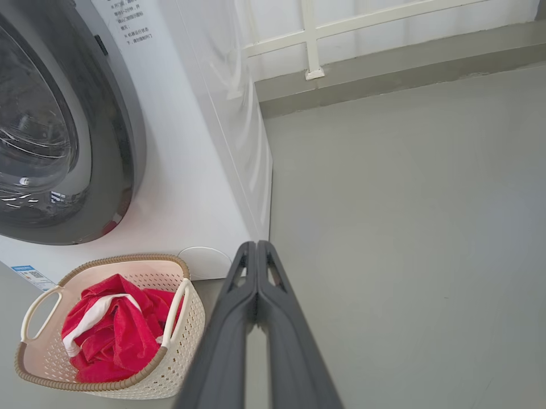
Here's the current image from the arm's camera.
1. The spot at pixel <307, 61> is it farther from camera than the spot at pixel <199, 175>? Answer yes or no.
Yes
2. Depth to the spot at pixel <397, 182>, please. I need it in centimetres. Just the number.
75.6
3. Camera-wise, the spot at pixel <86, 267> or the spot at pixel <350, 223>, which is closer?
spot at pixel <86, 267>
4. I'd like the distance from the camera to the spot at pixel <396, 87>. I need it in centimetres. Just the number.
114.3
